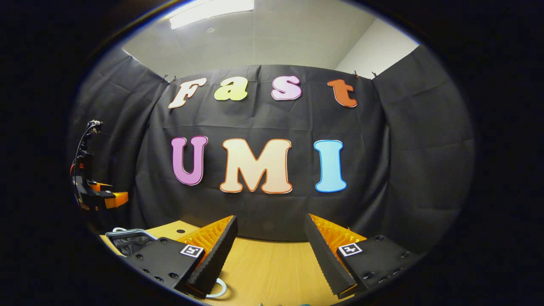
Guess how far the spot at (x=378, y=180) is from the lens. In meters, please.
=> 0.668
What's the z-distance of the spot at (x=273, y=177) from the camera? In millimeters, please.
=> 712
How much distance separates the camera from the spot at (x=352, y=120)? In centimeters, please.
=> 74.7
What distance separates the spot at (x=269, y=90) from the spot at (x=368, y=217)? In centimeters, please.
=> 118.3
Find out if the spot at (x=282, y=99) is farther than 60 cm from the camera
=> yes
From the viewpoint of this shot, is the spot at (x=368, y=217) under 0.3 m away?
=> no
